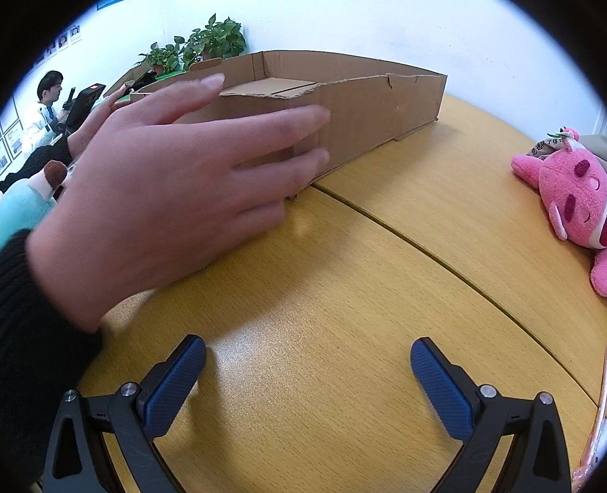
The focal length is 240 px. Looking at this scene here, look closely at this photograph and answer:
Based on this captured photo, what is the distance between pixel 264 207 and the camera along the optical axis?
137 millimetres

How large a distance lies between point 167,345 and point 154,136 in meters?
0.106

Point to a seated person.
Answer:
(48, 106)

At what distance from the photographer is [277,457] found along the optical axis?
3.06 inches

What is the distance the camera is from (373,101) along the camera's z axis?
0.598ft

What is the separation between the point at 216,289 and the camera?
0.445ft

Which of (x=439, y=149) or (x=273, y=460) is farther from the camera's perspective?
(x=439, y=149)

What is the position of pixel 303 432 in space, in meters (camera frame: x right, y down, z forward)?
(0.000, 0.082, 0.086)

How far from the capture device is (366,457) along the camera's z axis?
0.076 meters

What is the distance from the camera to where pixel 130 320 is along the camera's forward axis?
12.1cm

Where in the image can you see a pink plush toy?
[578, 201]

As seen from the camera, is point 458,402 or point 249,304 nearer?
point 458,402

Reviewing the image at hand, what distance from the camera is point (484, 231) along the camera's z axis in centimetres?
16.4

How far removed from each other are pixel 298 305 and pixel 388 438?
0.084 m

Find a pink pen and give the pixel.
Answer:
(598, 411)

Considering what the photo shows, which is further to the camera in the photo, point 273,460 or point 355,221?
point 355,221

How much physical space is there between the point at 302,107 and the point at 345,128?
65mm

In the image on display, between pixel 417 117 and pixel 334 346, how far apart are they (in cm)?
29.7

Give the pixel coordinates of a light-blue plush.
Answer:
[19,205]

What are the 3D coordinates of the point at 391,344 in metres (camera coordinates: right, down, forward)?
(0.045, 0.049, 0.112)

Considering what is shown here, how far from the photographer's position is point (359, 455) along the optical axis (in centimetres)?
7.7
